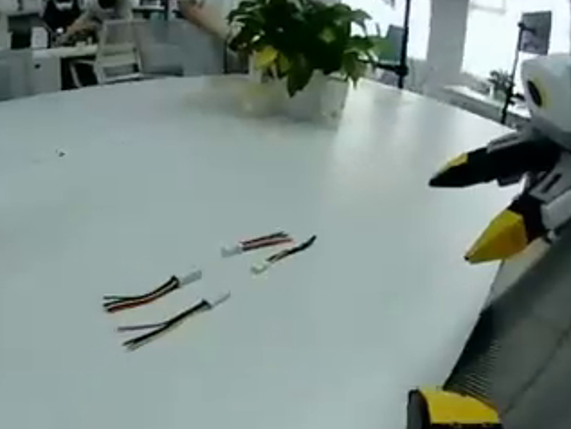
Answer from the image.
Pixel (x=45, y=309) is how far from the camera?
25.3 centimetres
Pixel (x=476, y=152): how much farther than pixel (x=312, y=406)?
11.5 centimetres
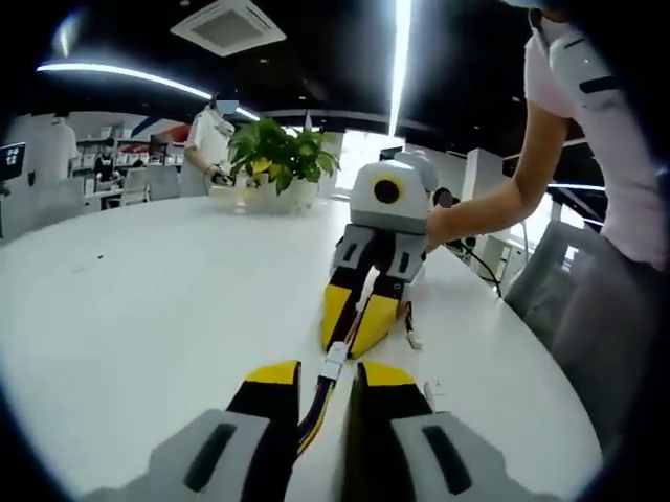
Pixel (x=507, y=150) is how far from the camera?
321.4 centimetres
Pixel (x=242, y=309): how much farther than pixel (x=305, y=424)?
9.3 centimetres
